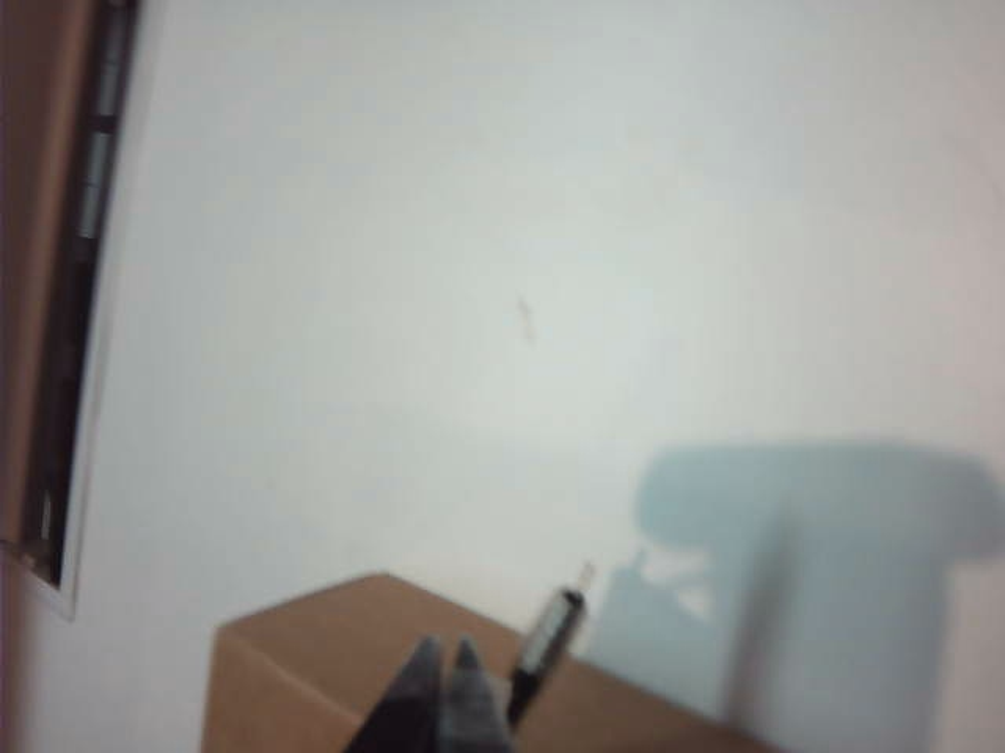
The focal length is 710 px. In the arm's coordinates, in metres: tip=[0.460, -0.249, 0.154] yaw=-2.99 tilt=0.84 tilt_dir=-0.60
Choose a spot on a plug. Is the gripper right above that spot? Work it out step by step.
Plug: pixel (550, 636)
Going straight down, the gripper lands at: (758, 544)
Gap right in the picture ≈ -0.019 m
Gap up in the picture ≈ -0.012 m
Picture right, in the arm's axes = (cos(yaw), sin(yaw)) = (cos(-2.99), sin(-2.99)) = (-0.989, -0.151)
Picture up, in the arm's axes = (-sin(yaw), cos(yaw)) = (0.151, -0.989)
Move = gap right * picture right + gap up * picture up = -0.019 * (-0.989, -0.151) + (-0.012) * (0.151, -0.989) = (0.017, 0.015) m
New position = tip + move = (0.460, -0.249) + (0.017, 0.015) = (0.477, -0.234) m
Distance to move = sqrt(0.017^2 + 0.015^2) = 0.023 m
Lined up (within 0.02 m)? 0.023 >= 0.02, so no
